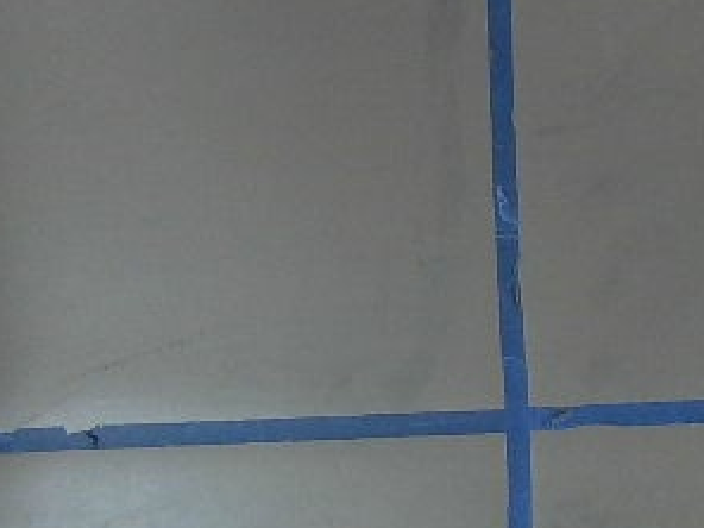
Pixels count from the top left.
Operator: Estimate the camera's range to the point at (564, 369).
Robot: 17.9 in
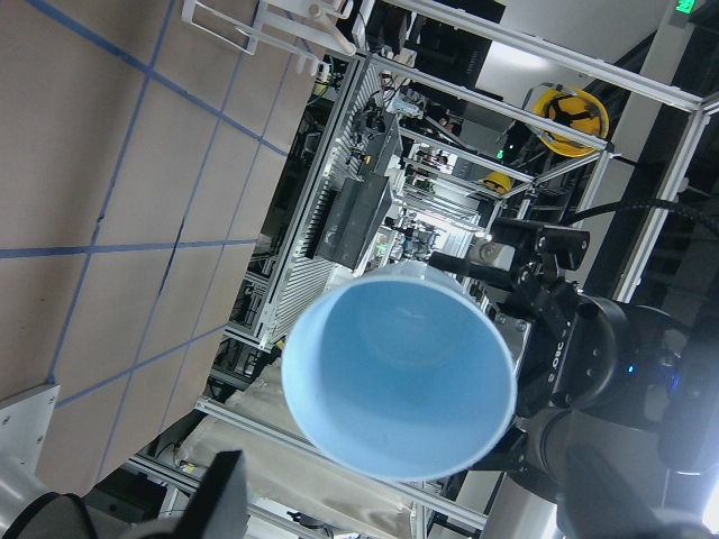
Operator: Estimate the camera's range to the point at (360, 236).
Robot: 84.9 in
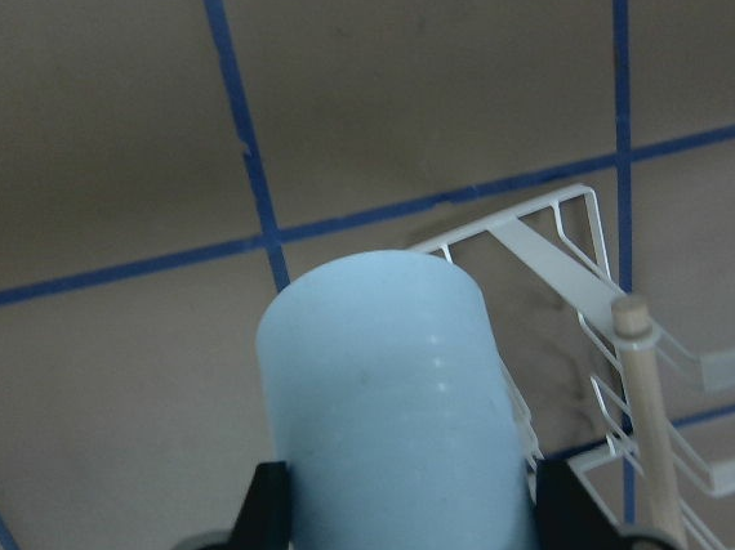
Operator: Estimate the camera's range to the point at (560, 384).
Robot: 18.0 in
